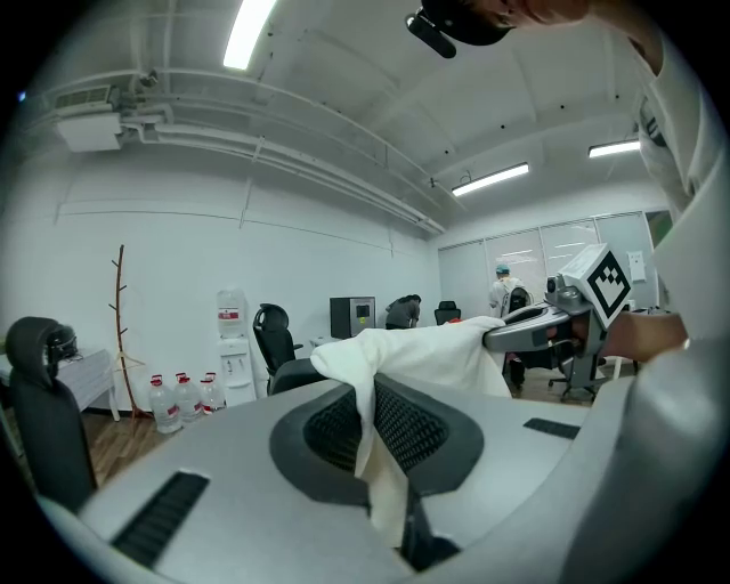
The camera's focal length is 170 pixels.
Could you check if pixel (x=510, y=252) is closer to the camera than 2 metres?
(A) No
(B) Yes
(A)
Compute the norm of the vector from pixel (x=467, y=226) to pixel (x=406, y=229).
(A) 1.33 metres
(B) 0.61 metres
(C) 0.28 metres
(D) 0.13 metres
(A)
What's the straight distance from pixel (x=277, y=212) over to pixel (x=423, y=288)?
(A) 4.72 metres
(B) 3.07 metres
(B)
Looking at this photo, what's the depth of pixel (x=423, y=288)?
(A) 0.83 metres
(B) 3.65 metres
(C) 1.74 metres
(B)
